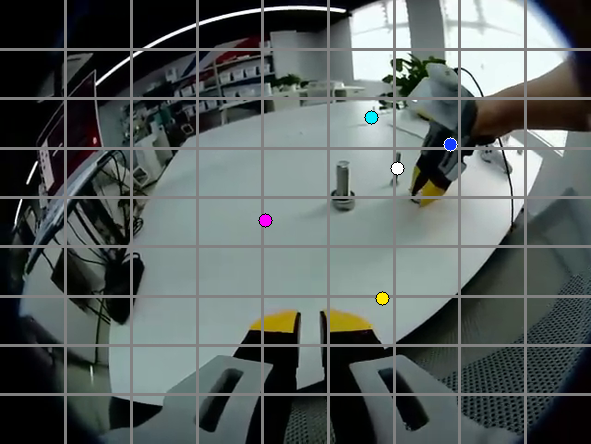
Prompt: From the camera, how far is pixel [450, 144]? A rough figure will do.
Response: 189 millimetres

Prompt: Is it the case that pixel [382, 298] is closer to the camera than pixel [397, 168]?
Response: Yes

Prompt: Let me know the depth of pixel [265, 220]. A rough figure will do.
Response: 280 millimetres

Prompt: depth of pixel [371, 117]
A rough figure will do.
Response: 715 millimetres

